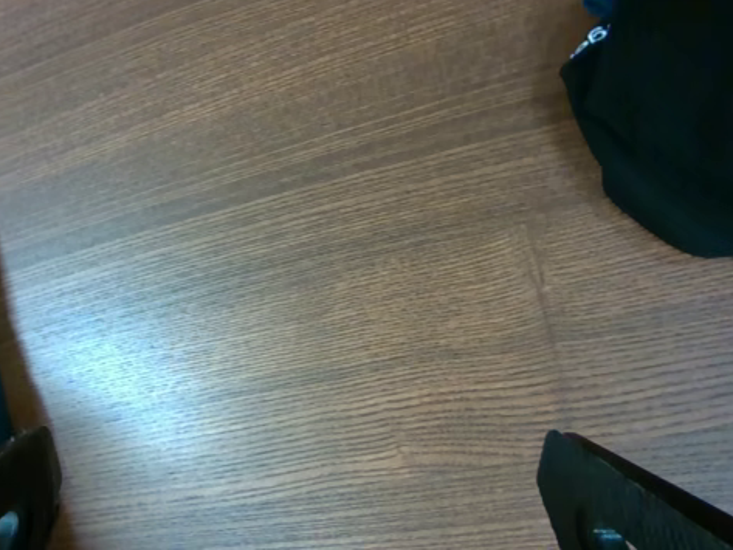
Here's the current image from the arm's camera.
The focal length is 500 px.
To aim the TCP right at the black garment seen at (688,85), is that up or down in the image?
(A) up
(B) down
(A) up

what sideways move puts the gripper in line with the black garment seen at (688,85)?
(A) left: 15.1 centimetres
(B) right: 15.1 centimetres
(B) right: 15.1 centimetres

How far in front of the tool tip does the black garment seen at (688,85) sit along the gripper's axis, ignoring sideways offset?
(A) 8.6 centimetres
(B) 14.2 centimetres
(B) 14.2 centimetres

